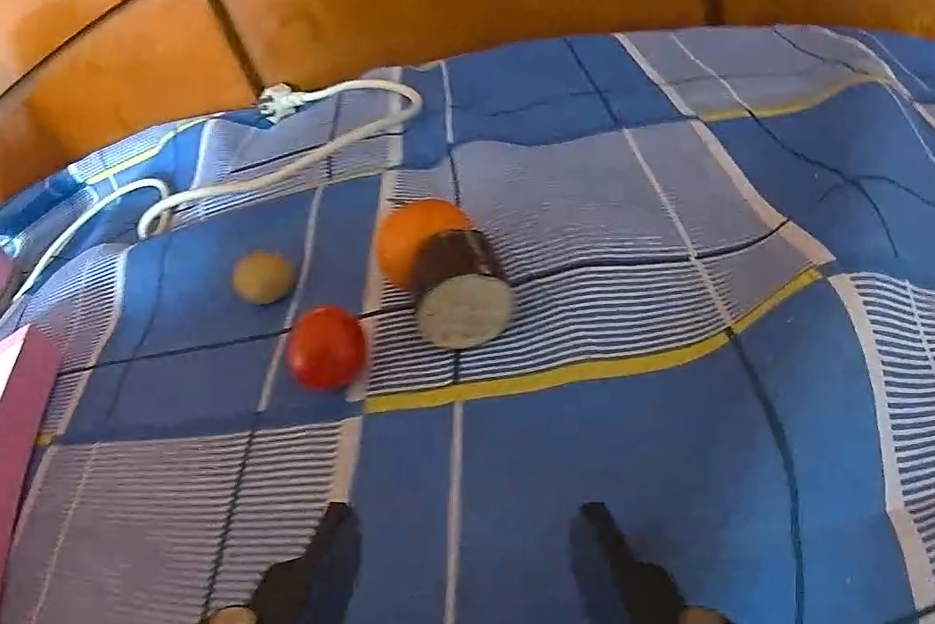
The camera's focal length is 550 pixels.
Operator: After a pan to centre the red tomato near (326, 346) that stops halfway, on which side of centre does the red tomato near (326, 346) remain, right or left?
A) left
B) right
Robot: A) left
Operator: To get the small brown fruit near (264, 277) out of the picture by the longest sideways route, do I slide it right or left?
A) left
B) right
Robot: B) right
